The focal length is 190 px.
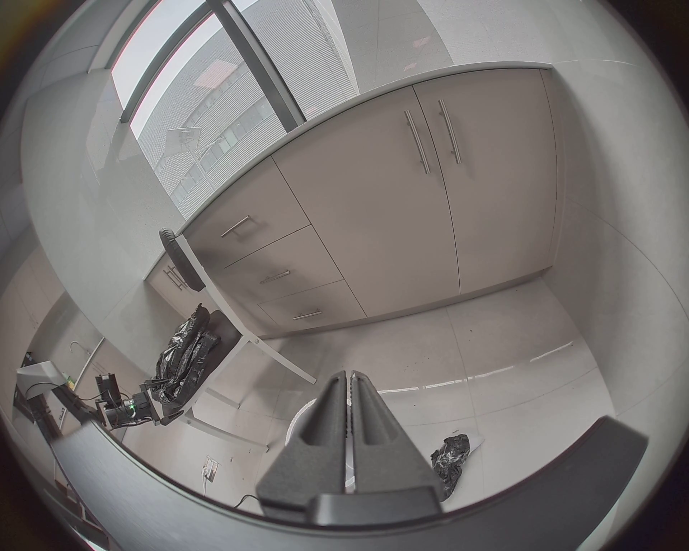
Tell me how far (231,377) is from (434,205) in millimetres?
1376

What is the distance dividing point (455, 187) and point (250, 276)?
2.490ft

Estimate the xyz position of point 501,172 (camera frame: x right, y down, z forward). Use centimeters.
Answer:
(40.3, -26.7, 35.1)

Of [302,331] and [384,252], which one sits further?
[302,331]

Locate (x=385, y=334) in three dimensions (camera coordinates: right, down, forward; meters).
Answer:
(0.180, 0.258, 0.792)

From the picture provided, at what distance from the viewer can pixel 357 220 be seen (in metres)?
0.50

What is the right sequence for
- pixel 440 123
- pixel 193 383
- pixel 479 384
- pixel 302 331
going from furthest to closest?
1. pixel 302 331
2. pixel 479 384
3. pixel 193 383
4. pixel 440 123

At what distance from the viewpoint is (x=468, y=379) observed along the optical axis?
0.49 m

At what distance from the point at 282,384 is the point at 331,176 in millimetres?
908

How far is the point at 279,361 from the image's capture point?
2.062 ft

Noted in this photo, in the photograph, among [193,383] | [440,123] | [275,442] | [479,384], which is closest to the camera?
[440,123]

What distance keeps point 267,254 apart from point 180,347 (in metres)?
0.43

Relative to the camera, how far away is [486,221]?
1.457 ft

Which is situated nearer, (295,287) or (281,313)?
(295,287)

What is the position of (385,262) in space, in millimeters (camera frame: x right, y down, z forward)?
(128, -42, 581)

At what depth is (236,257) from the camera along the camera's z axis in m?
0.64

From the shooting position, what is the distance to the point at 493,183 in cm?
37.5

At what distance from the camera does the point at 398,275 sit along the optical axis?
0.61m

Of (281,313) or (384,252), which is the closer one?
(384,252)

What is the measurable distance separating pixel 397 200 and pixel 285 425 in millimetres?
927

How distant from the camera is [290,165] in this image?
424 mm

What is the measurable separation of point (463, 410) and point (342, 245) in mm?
637

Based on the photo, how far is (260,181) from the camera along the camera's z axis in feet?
1.49
